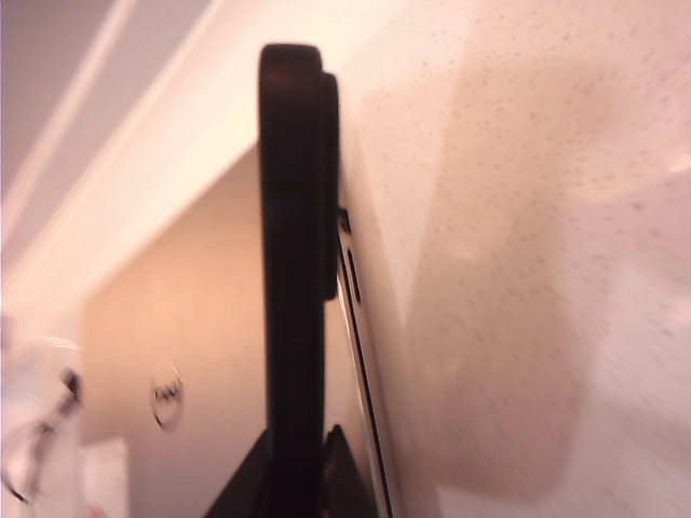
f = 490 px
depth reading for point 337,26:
260 millimeters
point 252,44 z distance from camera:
322 millimeters
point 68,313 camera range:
531 millimeters
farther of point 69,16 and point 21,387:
point 21,387
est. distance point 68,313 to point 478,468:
501 millimeters
